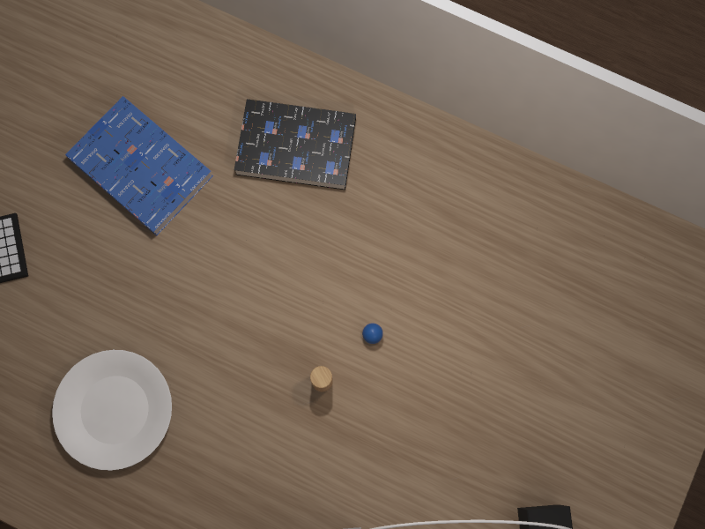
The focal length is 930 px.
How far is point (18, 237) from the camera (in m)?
1.814
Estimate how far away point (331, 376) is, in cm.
169.0
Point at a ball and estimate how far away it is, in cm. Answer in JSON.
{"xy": [372, 333], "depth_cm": 175.0}
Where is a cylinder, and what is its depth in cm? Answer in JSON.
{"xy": [321, 378], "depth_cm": 168.8}
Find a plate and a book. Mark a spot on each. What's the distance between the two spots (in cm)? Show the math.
Plate: at (112, 410), depth ≈ 175.2 cm
Book: at (139, 165), depth ≈ 183.0 cm
Difference across the image ≈ 47.3 cm
Depth difference = 183.0 − 175.2 = 7.8 cm
Distance = √(difference across the image² + depth difference²) = √(47.3² + 7.8²) = 47.9 cm
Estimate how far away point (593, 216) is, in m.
1.843
